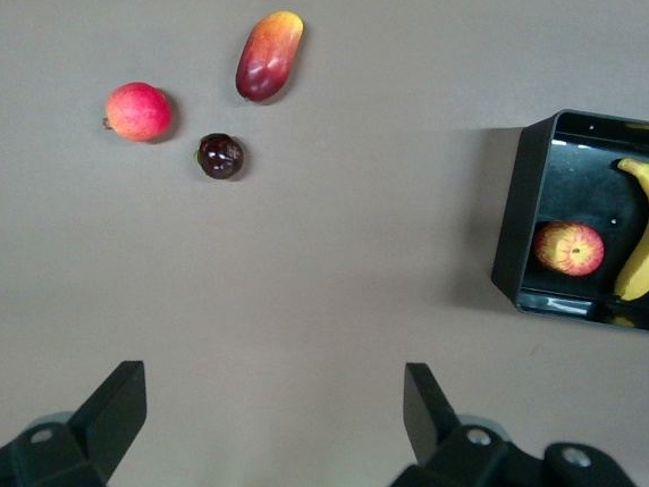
Input: If the image is cropped to the columns between its left edge and the banana's center, is the dark round fruit located at (219,154)'s center inside the crop?
Output: yes
Input: Assuming the lens faces south, is the dark round fruit located at (219,154) west or east of the banana?
Output: east
Input: If this photo were mirrored left to right, would the apple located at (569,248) end up on the left half?
Output: yes
